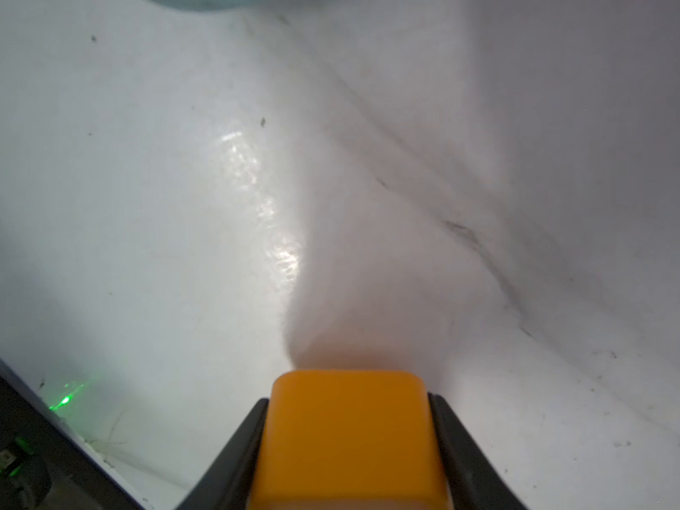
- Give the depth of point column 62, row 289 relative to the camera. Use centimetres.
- Maybe 10.7 centimetres.
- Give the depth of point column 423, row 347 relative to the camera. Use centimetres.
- Maybe 10.0 centimetres.
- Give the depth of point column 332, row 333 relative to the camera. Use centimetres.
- Maybe 10.2 centimetres.
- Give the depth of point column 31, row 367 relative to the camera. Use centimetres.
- Maybe 12.7 centimetres.
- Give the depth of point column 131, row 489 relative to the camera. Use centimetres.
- Maybe 15.7 centimetres.
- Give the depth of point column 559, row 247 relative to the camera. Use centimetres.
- Maybe 8.0 centimetres.
